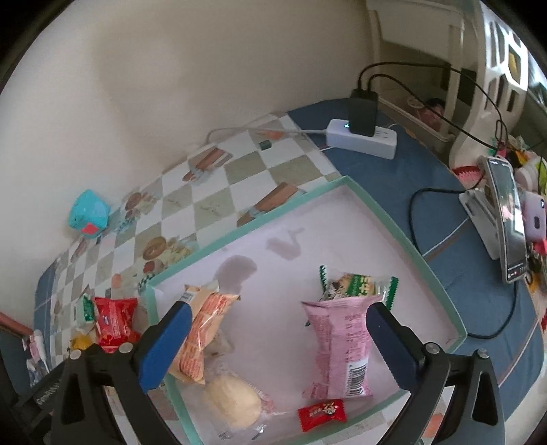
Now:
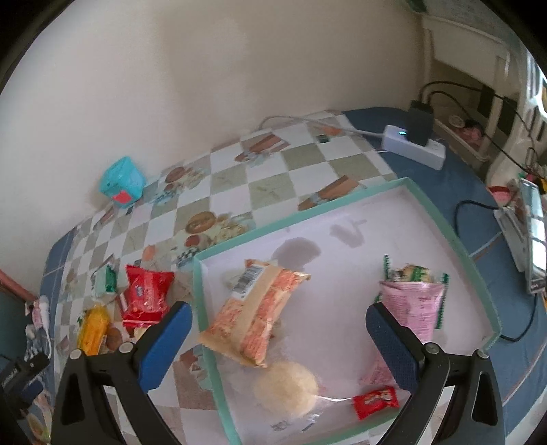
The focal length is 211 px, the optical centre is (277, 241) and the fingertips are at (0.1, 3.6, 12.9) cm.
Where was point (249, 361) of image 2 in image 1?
[189, 379]
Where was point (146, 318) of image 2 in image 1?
[116, 343]
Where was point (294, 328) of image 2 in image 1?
[234, 345]
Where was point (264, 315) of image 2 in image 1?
[194, 339]
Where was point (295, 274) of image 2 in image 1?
[224, 296]
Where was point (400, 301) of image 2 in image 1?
[322, 321]
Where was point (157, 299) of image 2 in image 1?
[121, 325]
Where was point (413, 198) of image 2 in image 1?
[356, 196]
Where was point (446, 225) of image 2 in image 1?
[392, 224]
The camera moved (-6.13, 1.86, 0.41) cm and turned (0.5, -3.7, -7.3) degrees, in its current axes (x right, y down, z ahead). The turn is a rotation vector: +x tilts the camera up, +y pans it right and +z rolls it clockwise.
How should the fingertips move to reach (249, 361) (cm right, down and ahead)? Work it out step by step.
In image 1: (189, 379)
Lens distortion: too large to triangulate
Estimated depth ≈ 14.6 cm
Right of the camera ≈ -2.2 cm
Down from the camera ≈ 9.5 cm
From the fingertips = (right, down, depth) - fingertips = (-2.2, 9.5, 14.6) - (0.1, 3.6, 12.9) = (-2.3, 5.9, 1.7) cm
Would the fingertips close on that exact spot? no
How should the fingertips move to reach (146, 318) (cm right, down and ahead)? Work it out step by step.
In image 1: (116, 343)
Lens distortion: too large to triangulate
Estimated depth ≈ 19.6 cm
Right of the camera ≈ -15.0 cm
Down from the camera ≈ 8.8 cm
From the fingertips = (right, down, depth) - fingertips = (-15.0, 8.8, 19.6) - (0.1, 3.6, 12.9) = (-15.1, 5.2, 6.7) cm
Would the fingertips close on that exact spot? no
